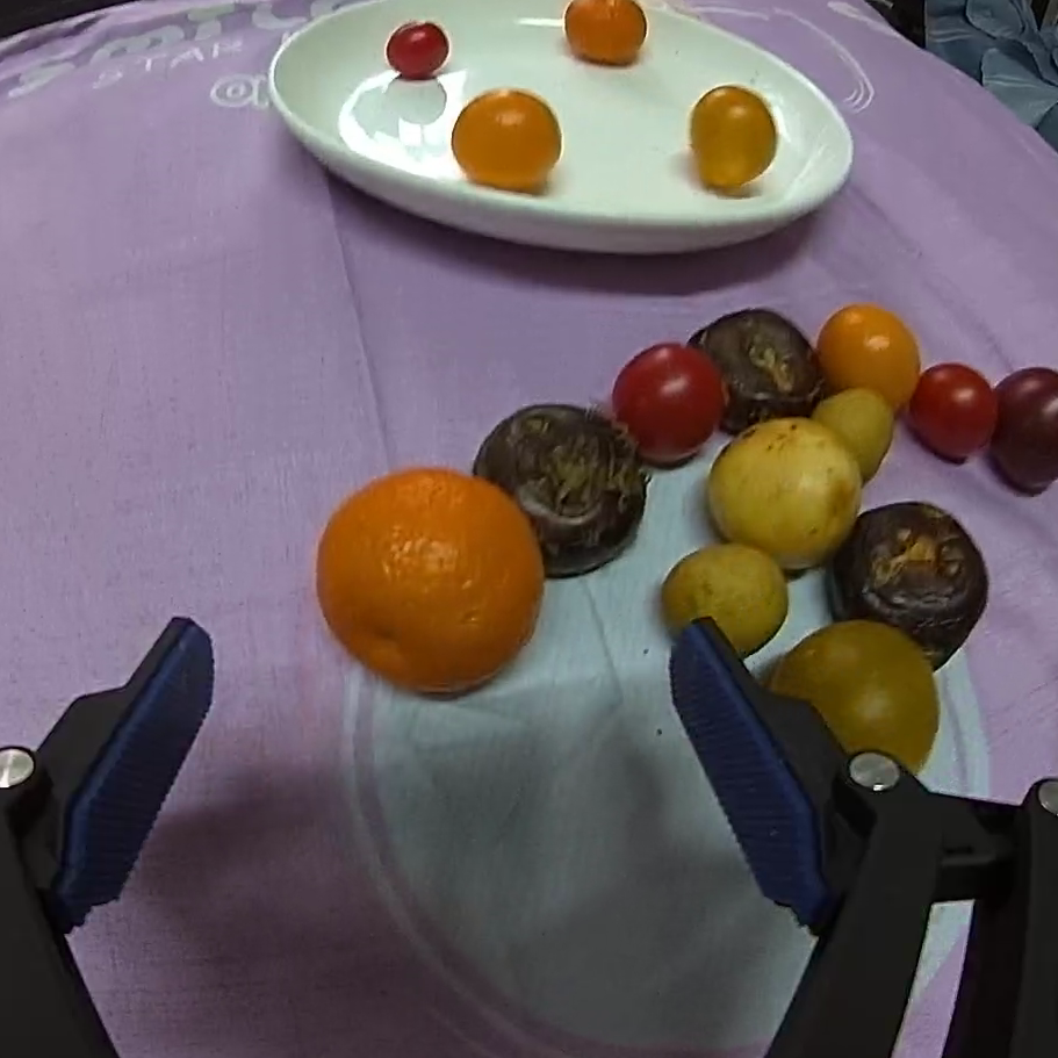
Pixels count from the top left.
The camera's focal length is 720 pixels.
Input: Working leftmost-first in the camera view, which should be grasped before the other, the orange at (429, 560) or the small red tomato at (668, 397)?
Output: the orange
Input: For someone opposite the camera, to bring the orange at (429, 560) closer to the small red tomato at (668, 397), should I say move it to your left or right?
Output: left
